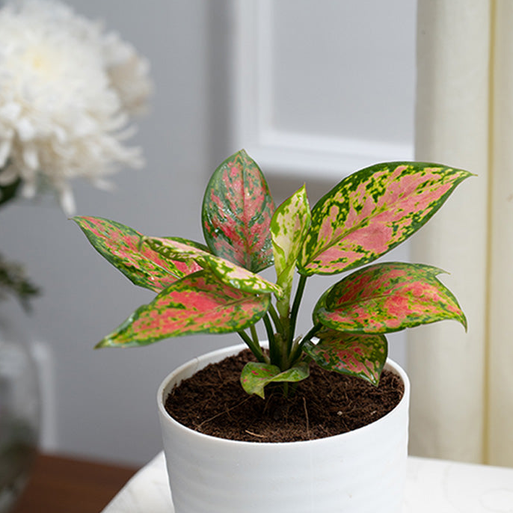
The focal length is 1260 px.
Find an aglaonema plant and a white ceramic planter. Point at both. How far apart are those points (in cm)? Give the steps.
Aglaonema plant: at (294, 257), depth ≈ 63.8 cm
White ceramic planter: at (287, 505), depth ≈ 61.8 cm
Offset across the image ≈ 12.3 cm
Depth offset = 63.8 − 61.8 = 2.0 cm
Distance = √(offset across the image² + depth offset²) = √(12.3² + 2.0²) = 12.5 cm
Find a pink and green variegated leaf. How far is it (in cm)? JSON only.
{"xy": [189, 312], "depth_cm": 57.5}
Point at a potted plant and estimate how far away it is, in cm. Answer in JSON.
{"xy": [223, 289], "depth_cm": 59.8}
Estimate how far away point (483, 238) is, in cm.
83.1
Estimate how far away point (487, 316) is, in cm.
86.4
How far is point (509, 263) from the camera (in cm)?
83.2
